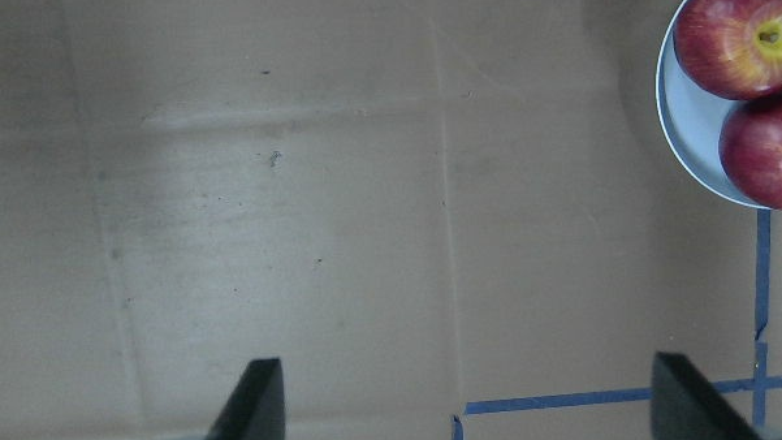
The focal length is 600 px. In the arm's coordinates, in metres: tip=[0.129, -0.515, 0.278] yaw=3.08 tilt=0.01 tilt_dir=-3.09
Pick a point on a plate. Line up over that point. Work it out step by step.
Plate: at (692, 113)
Going straight down, the gripper lands at: (433, 194)
Gap right in the image ≈ 0.182 m
Gap up in the image ≈ 0.054 m
Image right, in the arm's axes = (cos(yaw), sin(yaw)) = (cos(3.08), sin(3.08)) = (-0.998, 0.062)
Image up, in the arm's axes = (-sin(yaw), cos(yaw)) = (-0.062, -0.998)
Move = gap right · image right + gap up · image up = 0.182 · (-0.998, 0.062) + 0.054 · (-0.062, -0.998) = (-0.185, -0.043) m
Target = tip + move = (0.129, -0.515) + (-0.185, -0.043) = (-0.056, -0.558) m
Distance to move = √((-0.185)² + (-0.043)²) = 0.190 m
Already lined up (within 0.02 m)? 0.190 ≥ 0.02, so no
